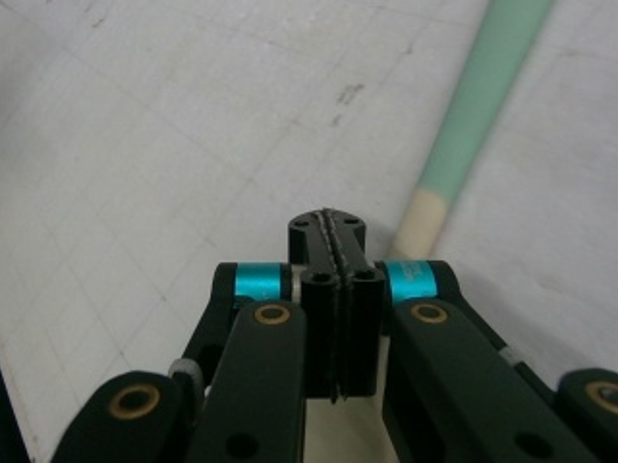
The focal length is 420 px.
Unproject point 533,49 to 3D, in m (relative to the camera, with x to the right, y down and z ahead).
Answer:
(0.056, -0.046, 0.109)

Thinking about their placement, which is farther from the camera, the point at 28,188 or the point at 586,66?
the point at 28,188

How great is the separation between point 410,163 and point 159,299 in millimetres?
90

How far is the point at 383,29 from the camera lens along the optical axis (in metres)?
0.133

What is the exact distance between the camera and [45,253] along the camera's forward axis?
0.177 m

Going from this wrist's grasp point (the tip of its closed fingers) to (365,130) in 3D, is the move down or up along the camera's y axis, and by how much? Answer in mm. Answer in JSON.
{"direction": "up", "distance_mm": 36}

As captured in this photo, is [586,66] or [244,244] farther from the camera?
[244,244]

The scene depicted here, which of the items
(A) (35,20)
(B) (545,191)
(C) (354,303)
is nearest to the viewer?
(C) (354,303)

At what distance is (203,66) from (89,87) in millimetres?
83

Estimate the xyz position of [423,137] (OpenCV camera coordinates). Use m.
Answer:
(0.030, -0.025, 0.114)

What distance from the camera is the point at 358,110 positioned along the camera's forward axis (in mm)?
127

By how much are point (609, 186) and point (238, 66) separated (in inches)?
4.95

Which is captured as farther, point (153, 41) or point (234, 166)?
point (153, 41)

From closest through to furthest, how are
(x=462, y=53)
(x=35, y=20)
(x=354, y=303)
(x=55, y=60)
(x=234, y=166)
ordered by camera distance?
(x=354, y=303) < (x=462, y=53) < (x=234, y=166) < (x=55, y=60) < (x=35, y=20)

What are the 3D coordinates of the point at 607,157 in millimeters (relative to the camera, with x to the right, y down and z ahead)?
(63, -16, 93)

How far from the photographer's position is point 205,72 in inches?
6.67

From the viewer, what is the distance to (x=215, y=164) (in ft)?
0.482

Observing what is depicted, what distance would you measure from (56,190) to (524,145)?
0.193 m

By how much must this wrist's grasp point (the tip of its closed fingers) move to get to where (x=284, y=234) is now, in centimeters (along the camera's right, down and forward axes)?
(-0.8, -0.5, 1.0)

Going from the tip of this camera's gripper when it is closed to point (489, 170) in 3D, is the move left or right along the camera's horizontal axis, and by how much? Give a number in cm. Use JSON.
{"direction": "right", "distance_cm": 4.2}

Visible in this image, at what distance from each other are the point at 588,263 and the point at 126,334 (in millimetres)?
131

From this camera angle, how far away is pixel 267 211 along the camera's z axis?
0.129 m

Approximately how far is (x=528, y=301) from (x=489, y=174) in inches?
1.22

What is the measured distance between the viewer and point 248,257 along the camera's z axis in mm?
126

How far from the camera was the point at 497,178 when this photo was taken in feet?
0.332

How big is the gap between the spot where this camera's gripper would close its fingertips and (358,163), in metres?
0.030

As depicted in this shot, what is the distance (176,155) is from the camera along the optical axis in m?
0.159
